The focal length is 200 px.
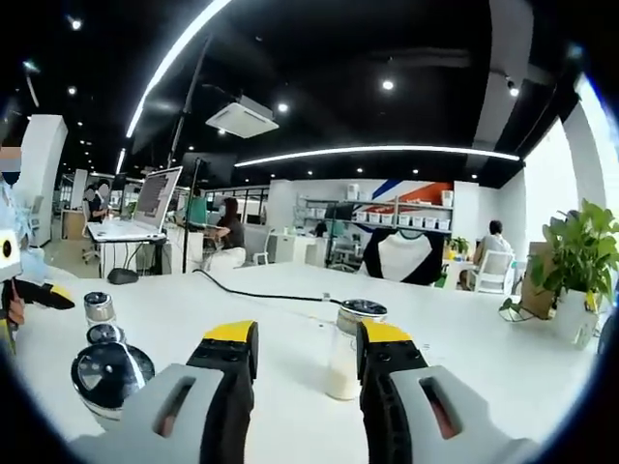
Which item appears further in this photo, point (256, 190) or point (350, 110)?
point (256, 190)

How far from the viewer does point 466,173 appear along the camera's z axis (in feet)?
12.119

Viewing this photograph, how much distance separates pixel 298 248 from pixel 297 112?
7.877 ft

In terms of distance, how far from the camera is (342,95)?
253.0 cm

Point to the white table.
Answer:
(485, 358)

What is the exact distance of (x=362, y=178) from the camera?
5.350 metres

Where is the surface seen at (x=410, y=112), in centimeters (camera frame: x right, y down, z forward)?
(164.3, -189.0, 254.4)

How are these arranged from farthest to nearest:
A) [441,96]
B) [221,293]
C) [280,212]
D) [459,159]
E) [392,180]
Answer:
[280,212], [392,180], [459,159], [441,96], [221,293]

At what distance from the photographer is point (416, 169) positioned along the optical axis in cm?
453.2

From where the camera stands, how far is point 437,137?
2.998m

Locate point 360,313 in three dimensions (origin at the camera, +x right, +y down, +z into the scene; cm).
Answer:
(5.1, 7.9, 18.1)

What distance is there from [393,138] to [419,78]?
5.984 feet

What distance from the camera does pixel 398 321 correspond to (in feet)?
1.376

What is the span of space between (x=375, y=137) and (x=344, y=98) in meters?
1.349

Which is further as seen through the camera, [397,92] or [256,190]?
[256,190]

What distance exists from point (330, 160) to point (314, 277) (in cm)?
489.7

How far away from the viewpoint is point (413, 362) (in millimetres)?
61

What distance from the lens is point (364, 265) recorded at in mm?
1103
